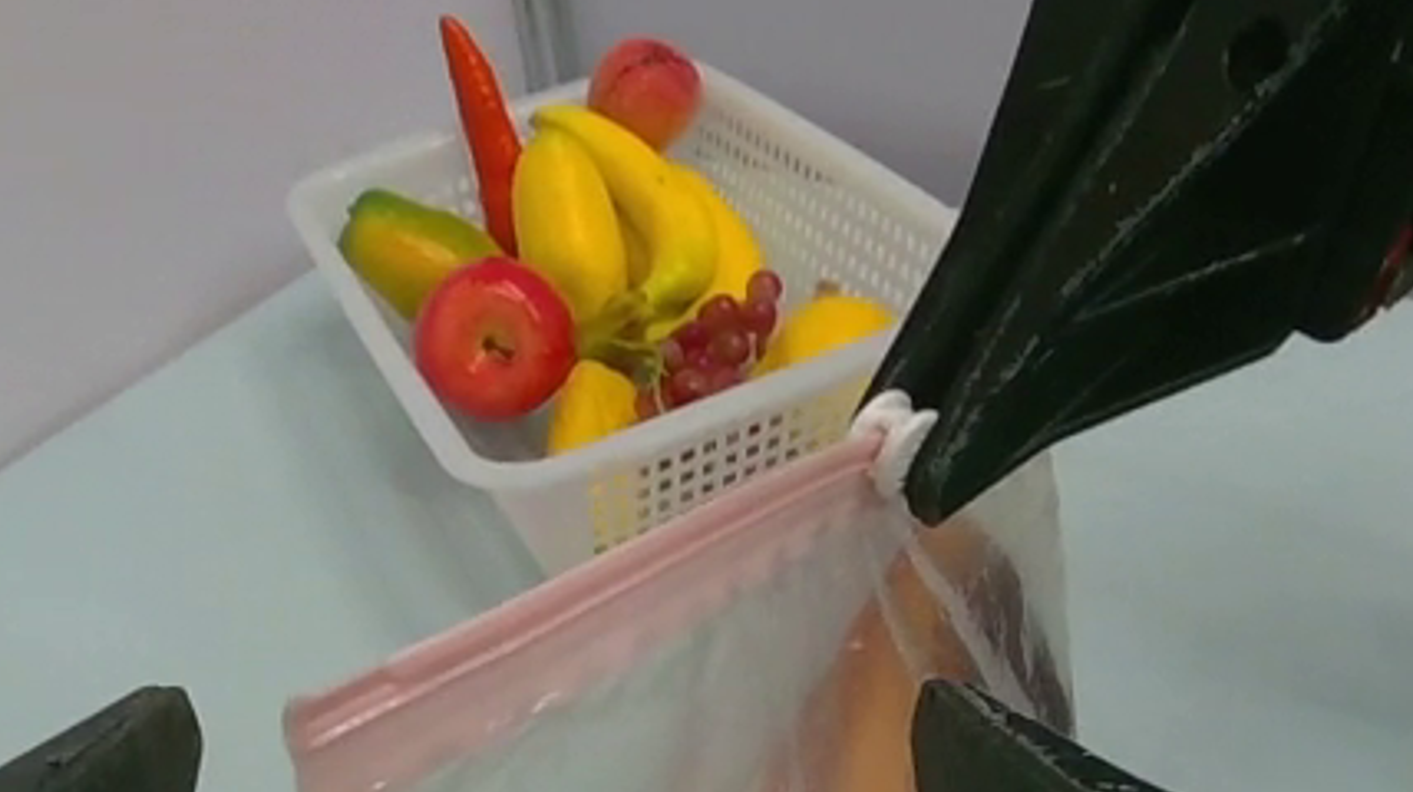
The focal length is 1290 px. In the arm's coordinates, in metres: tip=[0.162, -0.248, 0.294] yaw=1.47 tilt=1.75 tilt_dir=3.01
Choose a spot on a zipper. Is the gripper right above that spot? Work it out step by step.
Zipper: at (585, 608)
Where the gripper would land: below the picture
Offset right in the picture ≈ 0.003 m
Offset up in the picture ≈ 0.027 m
Picture right, in the arm's axes = (cos(yaw), sin(yaw)) = (cos(1.47), sin(1.47)) = (0.101, 0.995)
Picture up, in the arm's axes = (-sin(yaw), cos(yaw)) = (-0.995, 0.101)
Move = offset right × picture right + offset up × picture up = 0.003 × (0.101, 0.995) + 0.027 × (-0.995, 0.101) = (-0.027, 0.006) m
Goal = tip + move = (0.162, -0.248) + (-0.027, 0.006) = (0.135, -0.242) m
Distance to move = √((-0.027)² + 0.006²) = 0.028 m
Lined up (within 0.02 m)? 0.028 ≥ 0.02, so no
